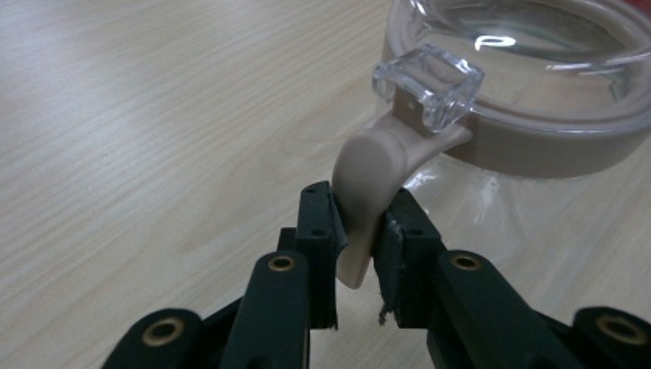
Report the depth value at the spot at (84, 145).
It's 20.5 centimeters away.
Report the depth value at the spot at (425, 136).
It's 9.3 centimeters away.
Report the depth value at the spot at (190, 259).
It's 16.0 centimeters away.
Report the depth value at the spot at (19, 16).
It's 29.8 centimeters away.
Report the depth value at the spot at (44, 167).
It's 19.4 centimeters away.
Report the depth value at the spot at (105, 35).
It's 27.8 centimeters away.
